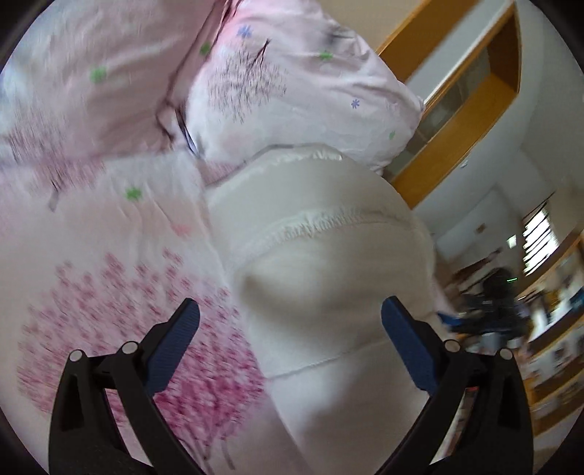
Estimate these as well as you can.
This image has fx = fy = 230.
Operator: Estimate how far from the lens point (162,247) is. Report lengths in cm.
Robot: 20.9 centimeters
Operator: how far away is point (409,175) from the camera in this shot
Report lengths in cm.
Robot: 155.3 centimeters
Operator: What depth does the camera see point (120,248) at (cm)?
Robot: 17.9 centimeters
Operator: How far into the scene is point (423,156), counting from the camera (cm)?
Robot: 142.3 centimeters
